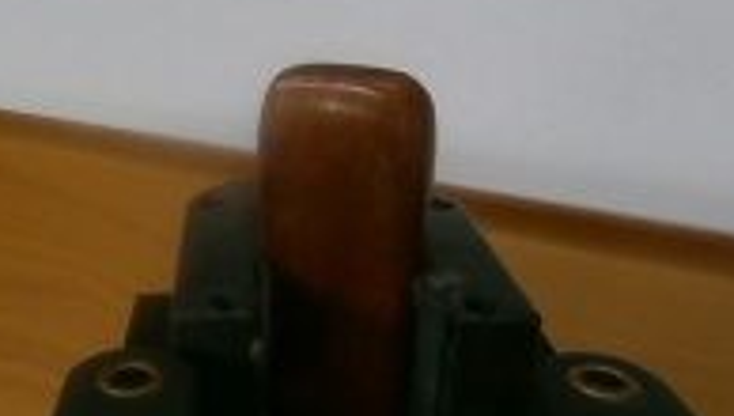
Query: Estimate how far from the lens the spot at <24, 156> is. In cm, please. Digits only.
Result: 31.3
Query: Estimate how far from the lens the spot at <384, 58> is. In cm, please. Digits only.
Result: 29.5
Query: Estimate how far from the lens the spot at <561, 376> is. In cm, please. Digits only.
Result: 7.6
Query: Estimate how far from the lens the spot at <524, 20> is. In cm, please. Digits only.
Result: 28.8
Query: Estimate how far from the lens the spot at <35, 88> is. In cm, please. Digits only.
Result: 33.2
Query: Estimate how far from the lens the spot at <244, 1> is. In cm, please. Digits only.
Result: 32.4
